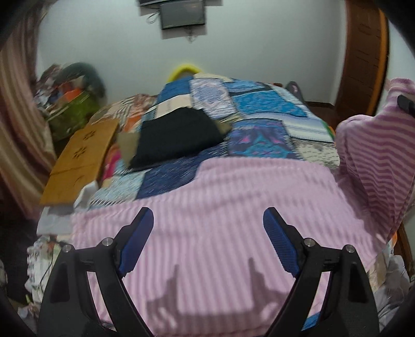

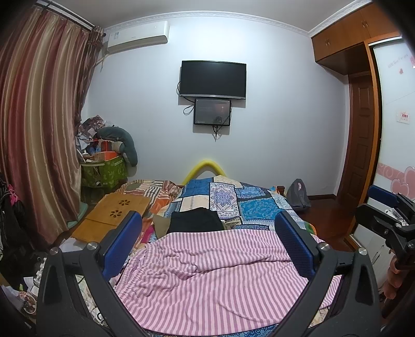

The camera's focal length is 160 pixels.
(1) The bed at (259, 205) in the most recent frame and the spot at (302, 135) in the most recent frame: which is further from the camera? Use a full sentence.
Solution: Between the bed at (259, 205) in the most recent frame and the spot at (302, 135) in the most recent frame, the more distant from the lens is the spot at (302, 135) in the most recent frame.
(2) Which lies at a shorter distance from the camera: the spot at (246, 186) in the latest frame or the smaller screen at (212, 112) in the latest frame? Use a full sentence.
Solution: Between the spot at (246, 186) in the latest frame and the smaller screen at (212, 112) in the latest frame, the one that comes first in depth is the spot at (246, 186) in the latest frame.
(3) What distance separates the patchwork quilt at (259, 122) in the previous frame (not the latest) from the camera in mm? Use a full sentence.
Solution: The camera is separated from the patchwork quilt at (259, 122) in the previous frame (not the latest) by 427 millimeters.
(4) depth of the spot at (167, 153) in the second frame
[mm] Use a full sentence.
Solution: The z-distance from the camera to the spot at (167, 153) in the second frame is 1819 millimeters.
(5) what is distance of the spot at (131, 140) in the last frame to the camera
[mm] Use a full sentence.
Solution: The spot at (131, 140) in the last frame appears at a camera distance of 1670 millimeters.
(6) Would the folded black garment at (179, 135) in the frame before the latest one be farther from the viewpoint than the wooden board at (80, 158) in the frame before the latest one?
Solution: No.
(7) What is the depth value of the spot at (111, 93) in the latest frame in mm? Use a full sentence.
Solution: In camera coordinates, the spot at (111, 93) in the latest frame has a depth of 1601 millimeters.
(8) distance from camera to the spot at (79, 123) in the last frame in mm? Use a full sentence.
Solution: As far as I can tell, the spot at (79, 123) in the last frame is 1466 millimeters from the camera.
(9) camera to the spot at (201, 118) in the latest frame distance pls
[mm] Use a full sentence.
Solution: The spot at (201, 118) in the latest frame appears at a camera distance of 1641 millimeters.
